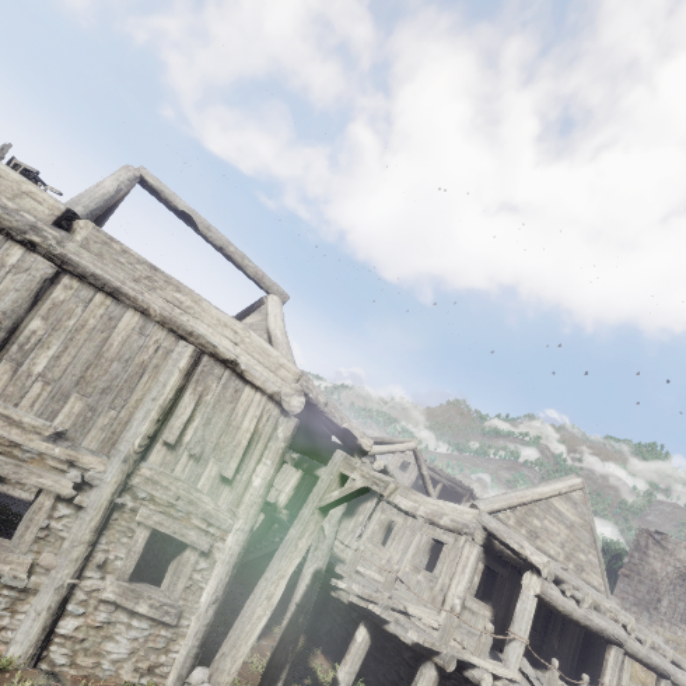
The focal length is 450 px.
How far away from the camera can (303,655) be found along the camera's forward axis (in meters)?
12.0

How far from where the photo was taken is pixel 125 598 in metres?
7.03

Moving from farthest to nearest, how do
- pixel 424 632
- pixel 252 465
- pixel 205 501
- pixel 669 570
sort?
pixel 669 570, pixel 424 632, pixel 252 465, pixel 205 501

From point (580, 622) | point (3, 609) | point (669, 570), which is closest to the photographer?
point (3, 609)

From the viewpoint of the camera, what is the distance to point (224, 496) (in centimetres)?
809

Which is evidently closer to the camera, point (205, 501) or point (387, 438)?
point (205, 501)

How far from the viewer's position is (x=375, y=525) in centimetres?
1526

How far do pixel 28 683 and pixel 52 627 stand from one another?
75 cm

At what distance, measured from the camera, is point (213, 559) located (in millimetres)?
7917

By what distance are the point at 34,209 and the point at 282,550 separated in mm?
6123

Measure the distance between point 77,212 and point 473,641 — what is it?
43.3 feet

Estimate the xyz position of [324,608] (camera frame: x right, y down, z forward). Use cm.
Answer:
(-61, 892, 1439)

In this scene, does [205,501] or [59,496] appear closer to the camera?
[59,496]

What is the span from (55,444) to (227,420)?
2.61 m

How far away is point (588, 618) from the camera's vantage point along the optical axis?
10966mm

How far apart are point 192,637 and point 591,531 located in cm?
1403

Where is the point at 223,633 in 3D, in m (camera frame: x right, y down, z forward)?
(-2.89, 7.12, 10.56)

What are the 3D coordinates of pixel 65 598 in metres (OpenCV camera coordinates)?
(-4.08, 3.80, 6.55)

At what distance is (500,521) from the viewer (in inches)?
518

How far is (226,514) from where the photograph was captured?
8050 millimetres

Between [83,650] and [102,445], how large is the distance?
3.09 m

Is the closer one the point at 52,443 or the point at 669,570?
the point at 52,443

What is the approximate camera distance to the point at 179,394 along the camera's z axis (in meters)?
7.78
